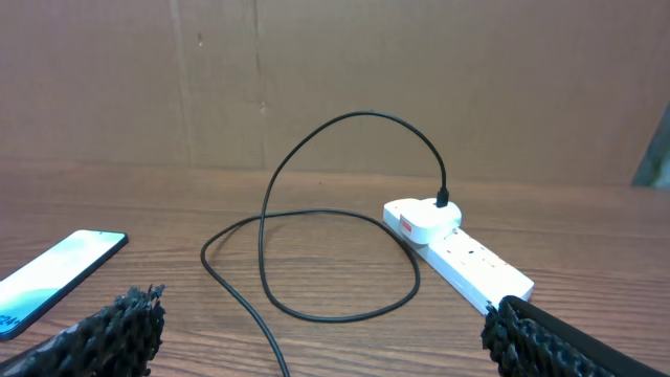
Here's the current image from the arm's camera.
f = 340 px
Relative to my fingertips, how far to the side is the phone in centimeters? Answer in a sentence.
The lateral shift required before the jaws line up with the phone is 30.7 cm left.
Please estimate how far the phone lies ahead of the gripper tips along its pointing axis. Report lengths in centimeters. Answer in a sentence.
The approach-axis offset between the TCP and the phone is 19.7 cm.
